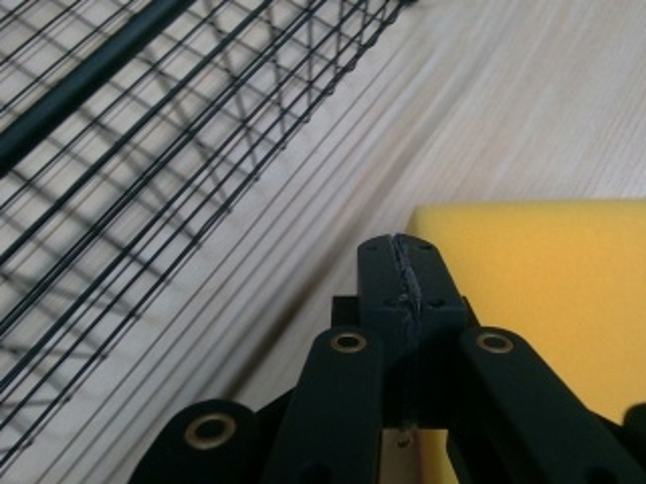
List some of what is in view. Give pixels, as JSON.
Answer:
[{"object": "basket", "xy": [99, 172]}, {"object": "sponge", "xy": [574, 293]}]

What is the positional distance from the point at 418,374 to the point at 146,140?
115 millimetres

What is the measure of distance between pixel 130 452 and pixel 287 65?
0.130 metres

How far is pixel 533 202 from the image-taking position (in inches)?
5.26

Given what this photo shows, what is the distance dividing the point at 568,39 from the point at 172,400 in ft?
0.616

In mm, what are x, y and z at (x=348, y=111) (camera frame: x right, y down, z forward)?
(9, -45, 151)

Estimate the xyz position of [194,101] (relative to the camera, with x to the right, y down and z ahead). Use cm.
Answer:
(-4.3, -4.7, 15.0)

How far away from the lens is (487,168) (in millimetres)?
146

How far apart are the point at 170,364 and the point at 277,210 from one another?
5.5 cm

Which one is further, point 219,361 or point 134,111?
point 134,111

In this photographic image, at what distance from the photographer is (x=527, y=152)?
148mm

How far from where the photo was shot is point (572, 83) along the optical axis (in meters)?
0.157

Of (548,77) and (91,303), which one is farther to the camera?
(548,77)

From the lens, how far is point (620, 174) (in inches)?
5.76

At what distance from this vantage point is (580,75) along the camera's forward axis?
158mm

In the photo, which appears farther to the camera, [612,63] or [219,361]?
[612,63]

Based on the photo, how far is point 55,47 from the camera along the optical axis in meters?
0.156

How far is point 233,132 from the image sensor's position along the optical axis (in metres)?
0.147
